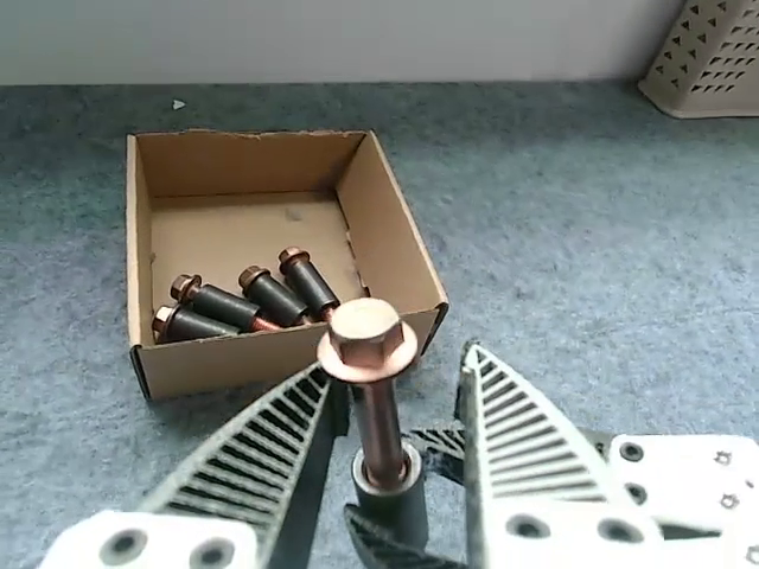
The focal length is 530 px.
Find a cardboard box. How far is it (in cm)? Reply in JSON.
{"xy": [219, 200], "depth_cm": 36.3}
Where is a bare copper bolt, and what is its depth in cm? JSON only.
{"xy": [368, 346], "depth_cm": 10.8}
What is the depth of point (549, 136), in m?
0.50
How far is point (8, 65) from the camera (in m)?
0.39
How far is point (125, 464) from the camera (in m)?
0.25
